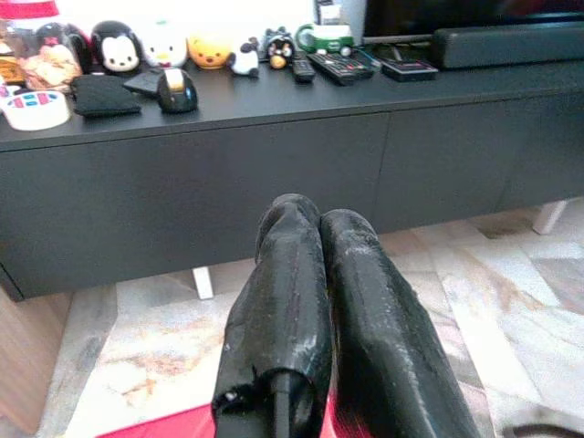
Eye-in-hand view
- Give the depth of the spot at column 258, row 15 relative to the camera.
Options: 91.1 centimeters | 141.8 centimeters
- 91.1 centimeters
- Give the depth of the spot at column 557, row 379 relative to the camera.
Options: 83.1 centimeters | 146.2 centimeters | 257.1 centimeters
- 83.1 centimeters
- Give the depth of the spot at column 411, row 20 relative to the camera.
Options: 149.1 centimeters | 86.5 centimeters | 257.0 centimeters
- 86.5 centimeters
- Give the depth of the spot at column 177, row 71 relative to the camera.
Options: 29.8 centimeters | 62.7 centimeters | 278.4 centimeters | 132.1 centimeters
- 62.7 centimeters
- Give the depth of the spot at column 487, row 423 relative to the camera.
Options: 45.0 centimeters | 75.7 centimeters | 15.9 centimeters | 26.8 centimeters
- 75.7 centimeters
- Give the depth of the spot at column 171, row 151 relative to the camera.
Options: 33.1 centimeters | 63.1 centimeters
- 63.1 centimeters
